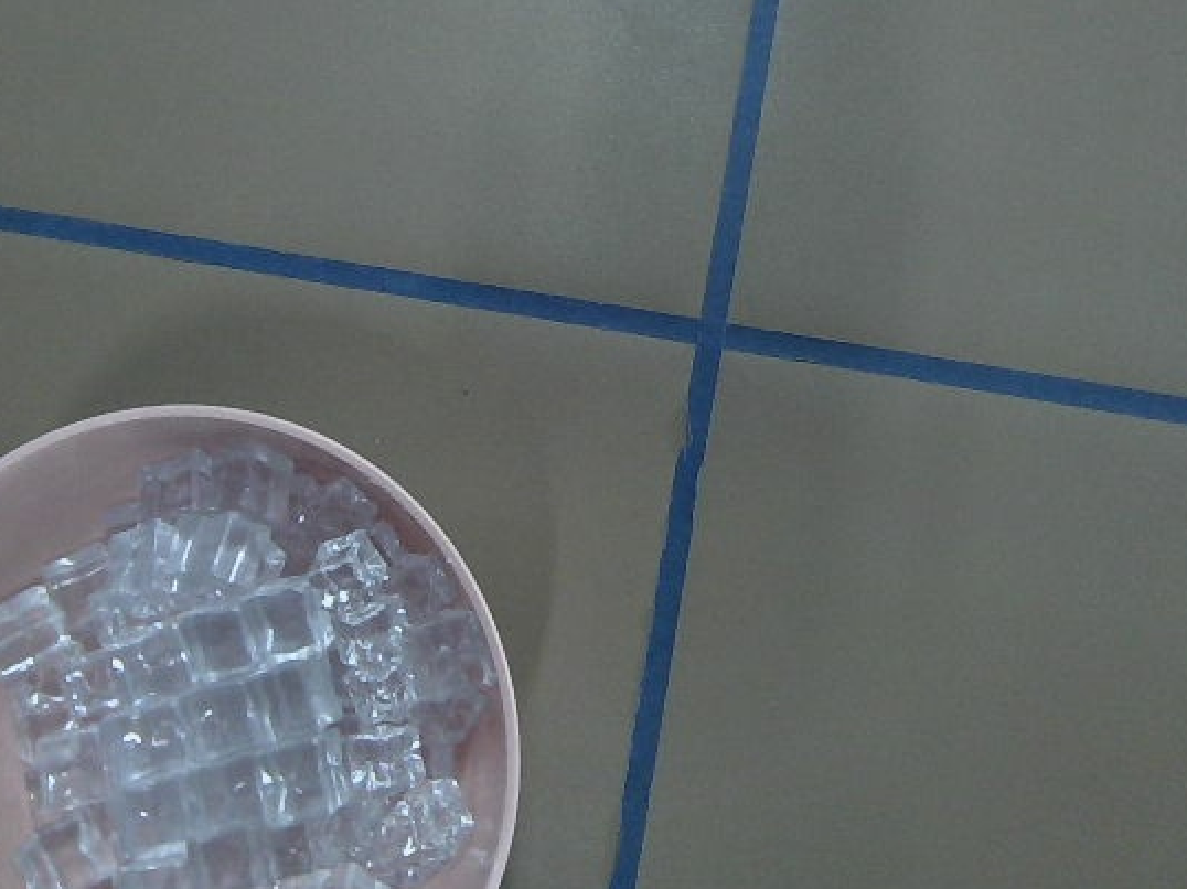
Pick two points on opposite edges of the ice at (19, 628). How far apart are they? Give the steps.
True size ≈ 2.2 cm
Edge pixels: (5, 600), (35, 659)
Size in pixels = √((35 - 5)² + (659 - 600)²) = 66 px
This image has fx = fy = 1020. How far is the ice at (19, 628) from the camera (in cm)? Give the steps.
Depth = focal length × true size / size in pixels = 1020 × 2.2 / 66 = 34.0 cm
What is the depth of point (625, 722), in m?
0.381
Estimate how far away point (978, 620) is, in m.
0.379
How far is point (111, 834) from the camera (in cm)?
33.7
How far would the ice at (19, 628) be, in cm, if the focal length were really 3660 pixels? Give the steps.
Depth = focal length × true size / size in pixels = 3660 × 2.2 / 66 = 122.0 cm
